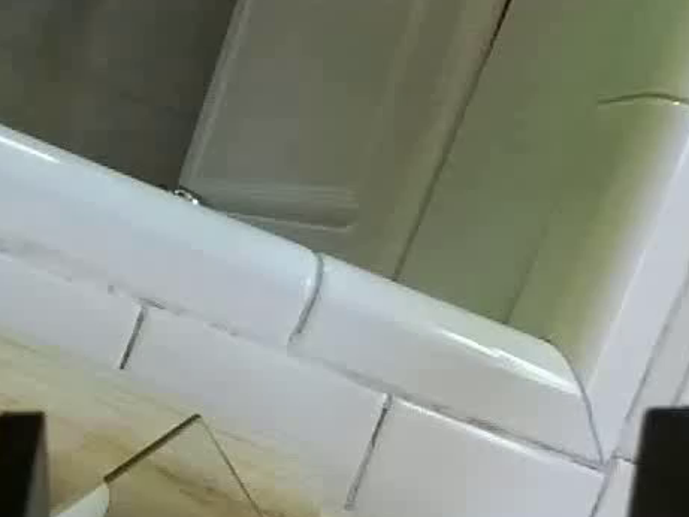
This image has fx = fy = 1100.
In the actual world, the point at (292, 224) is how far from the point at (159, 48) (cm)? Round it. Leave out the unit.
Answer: 59
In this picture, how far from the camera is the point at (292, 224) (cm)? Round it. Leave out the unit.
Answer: 88
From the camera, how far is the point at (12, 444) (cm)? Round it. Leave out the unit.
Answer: 14
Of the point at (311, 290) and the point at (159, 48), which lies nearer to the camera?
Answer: point at (311, 290)
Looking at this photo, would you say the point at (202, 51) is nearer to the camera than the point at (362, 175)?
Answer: no
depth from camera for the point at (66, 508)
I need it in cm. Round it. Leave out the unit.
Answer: 34
